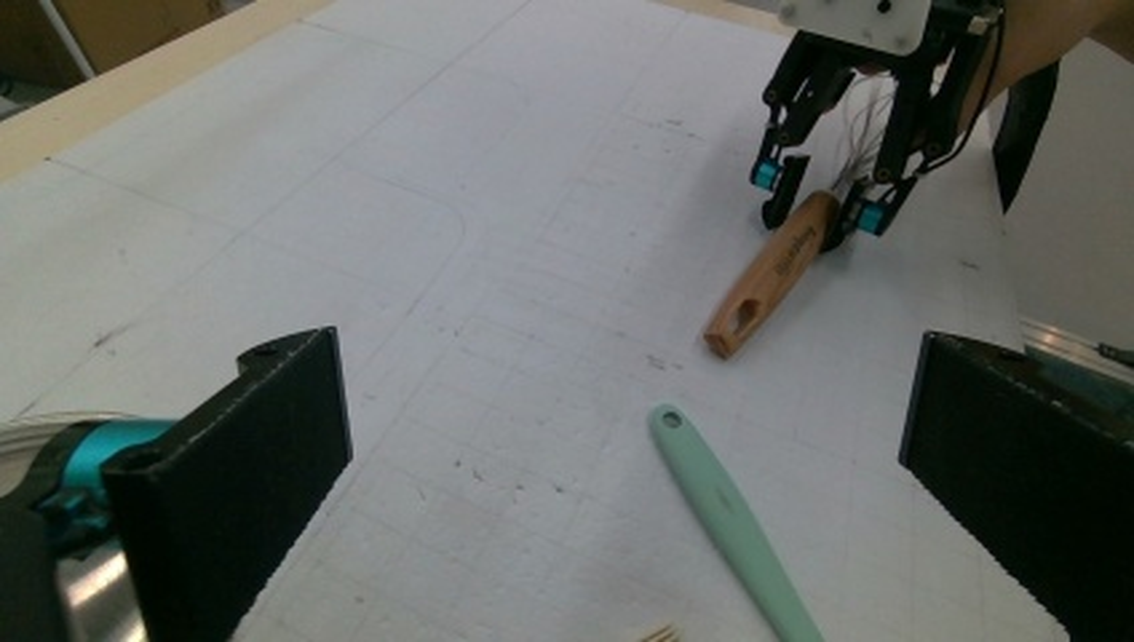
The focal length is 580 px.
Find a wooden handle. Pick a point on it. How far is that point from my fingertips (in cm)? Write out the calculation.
Where the fingertips would meet: at (616, 358), depth ≈ 11.4 cm
Wooden handle: at (792, 247), depth ≈ 28.7 cm
Forward = object depth - fingertip depth = 28.7 - 11.4 = 17.3 cm
Right of the fingertips ≈ 10.2 cm
Down from the fingertips ≈ -4.3 cm
Total distance = √(forward² + right² + down²) = √(17.3² + 10.2² + (-4.3)²) = 20.5 cm
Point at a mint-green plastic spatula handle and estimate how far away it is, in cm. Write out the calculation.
Position in the image: (715, 498)
Edges: (714, 539), (753, 515)
Span in pixels = √((753 - 714)² + (539 - 515)²) = 46 px
Actual span ≈ 1.7 cm
Depth = focal length · actual span / span in pixels = 580 · 1.7 / 46 = 21.4 cm
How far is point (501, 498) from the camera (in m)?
0.213
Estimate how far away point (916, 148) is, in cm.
27.2
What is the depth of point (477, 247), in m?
0.296
